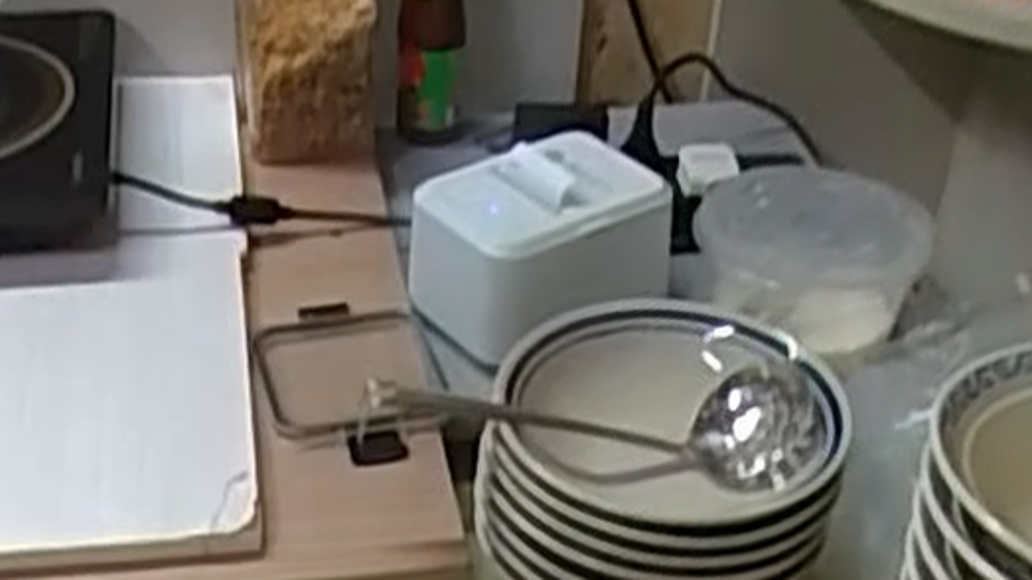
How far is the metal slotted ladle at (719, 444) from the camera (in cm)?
79.2
